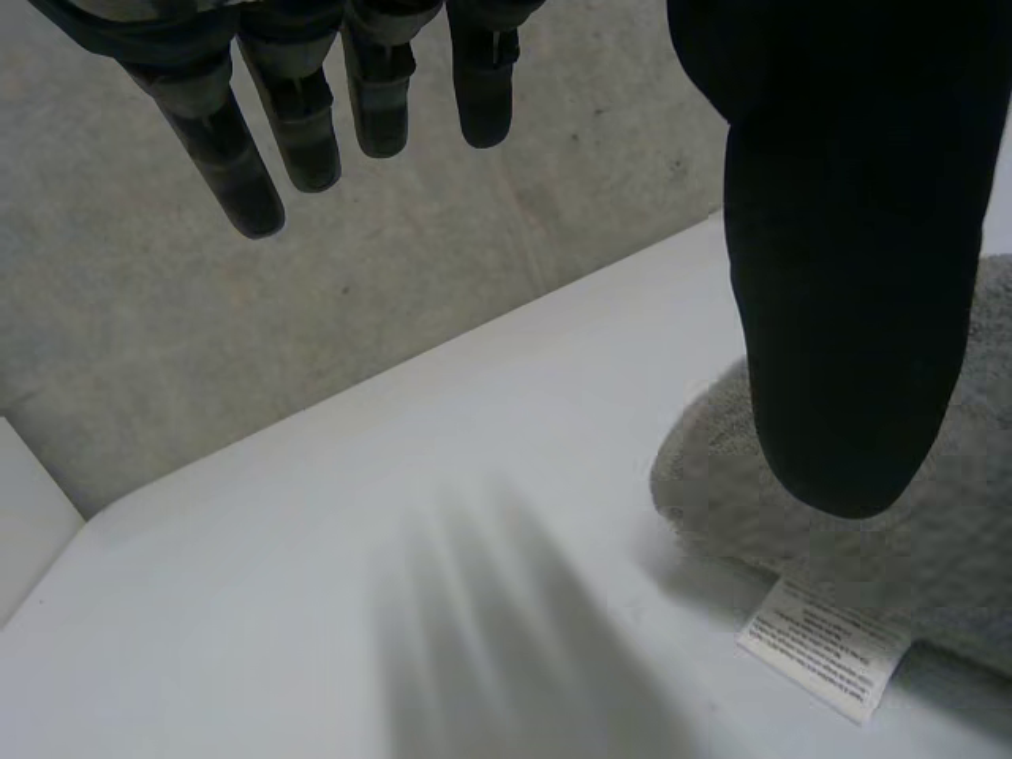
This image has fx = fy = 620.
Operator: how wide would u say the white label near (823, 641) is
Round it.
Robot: roughly 4 cm
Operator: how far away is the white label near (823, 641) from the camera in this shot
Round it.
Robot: 19 cm.
